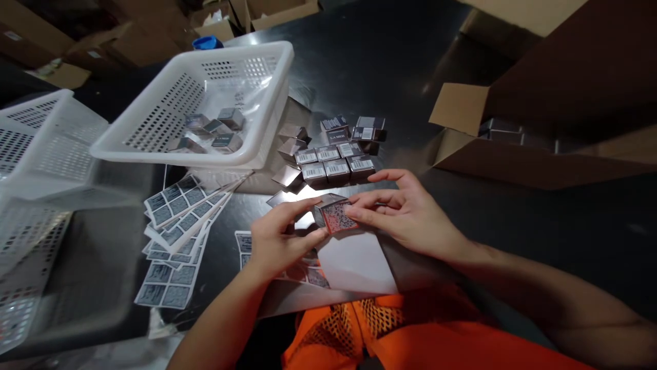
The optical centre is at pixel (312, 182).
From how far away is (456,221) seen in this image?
0.28 m

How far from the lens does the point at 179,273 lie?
0.978 feet

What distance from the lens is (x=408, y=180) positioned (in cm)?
17.2

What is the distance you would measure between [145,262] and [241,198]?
0.826ft

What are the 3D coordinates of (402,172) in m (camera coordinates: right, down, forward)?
(0.099, -0.014, 0.179)

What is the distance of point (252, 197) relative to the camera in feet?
1.12

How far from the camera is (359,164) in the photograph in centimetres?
27.7

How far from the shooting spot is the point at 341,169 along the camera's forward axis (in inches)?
11.02

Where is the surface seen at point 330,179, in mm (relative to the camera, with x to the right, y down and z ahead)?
(36, -5, 320)

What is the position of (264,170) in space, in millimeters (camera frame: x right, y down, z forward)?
(-112, -35, 373)

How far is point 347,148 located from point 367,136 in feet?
0.16

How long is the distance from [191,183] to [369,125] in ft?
1.42

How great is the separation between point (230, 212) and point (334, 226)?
244 mm

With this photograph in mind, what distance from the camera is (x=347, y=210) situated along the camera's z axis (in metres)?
0.18

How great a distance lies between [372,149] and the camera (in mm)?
338

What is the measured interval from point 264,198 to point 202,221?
0.462ft

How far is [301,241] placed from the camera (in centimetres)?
18.9
